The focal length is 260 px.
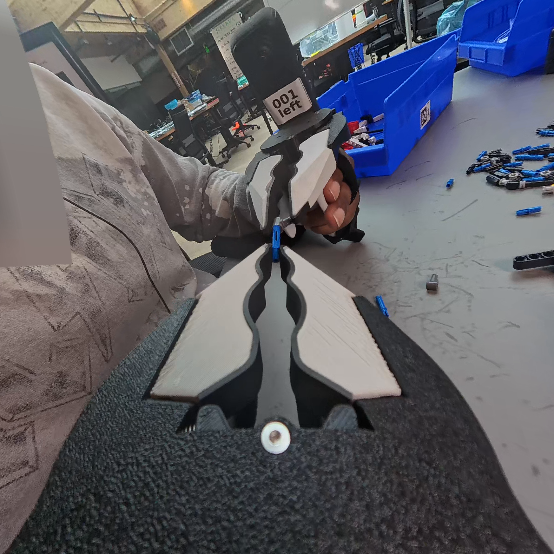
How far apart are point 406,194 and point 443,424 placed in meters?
0.333

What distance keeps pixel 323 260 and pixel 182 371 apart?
25.6cm

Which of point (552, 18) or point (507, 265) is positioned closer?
point (507, 265)

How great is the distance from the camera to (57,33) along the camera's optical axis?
21.31 inches

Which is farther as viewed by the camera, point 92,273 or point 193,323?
point 92,273

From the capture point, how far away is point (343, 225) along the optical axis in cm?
26.1

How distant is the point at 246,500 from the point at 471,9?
2.773 feet

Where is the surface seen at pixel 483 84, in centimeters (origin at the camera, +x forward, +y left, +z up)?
(46.6, -38.3, 35.9)

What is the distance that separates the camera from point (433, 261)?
23.7 cm

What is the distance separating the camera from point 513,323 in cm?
17.3

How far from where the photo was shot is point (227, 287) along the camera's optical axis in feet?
0.332

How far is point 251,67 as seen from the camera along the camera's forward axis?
0.214 meters

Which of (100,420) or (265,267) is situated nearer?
(100,420)

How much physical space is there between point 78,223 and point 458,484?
0.869ft

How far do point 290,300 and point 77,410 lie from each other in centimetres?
18.1

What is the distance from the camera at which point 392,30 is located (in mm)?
2910

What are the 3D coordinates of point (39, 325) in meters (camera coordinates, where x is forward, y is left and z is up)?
(0.167, 0.154, -0.031)

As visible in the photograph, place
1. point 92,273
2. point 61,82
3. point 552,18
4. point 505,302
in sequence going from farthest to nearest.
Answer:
point 552,18 > point 61,82 > point 92,273 > point 505,302

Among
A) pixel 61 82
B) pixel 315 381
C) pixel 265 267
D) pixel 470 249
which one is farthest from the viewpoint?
pixel 61 82

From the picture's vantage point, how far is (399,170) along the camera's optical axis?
379mm

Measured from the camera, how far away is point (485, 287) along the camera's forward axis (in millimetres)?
199

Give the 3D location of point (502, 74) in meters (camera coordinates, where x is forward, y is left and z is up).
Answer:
(0.453, -0.407, 0.367)
